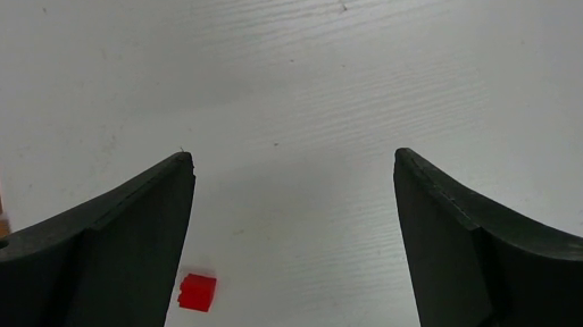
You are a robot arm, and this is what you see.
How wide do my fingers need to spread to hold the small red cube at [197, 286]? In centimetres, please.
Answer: It's about 2.1 centimetres across.
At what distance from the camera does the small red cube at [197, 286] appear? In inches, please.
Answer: Depth: 11.4 inches.
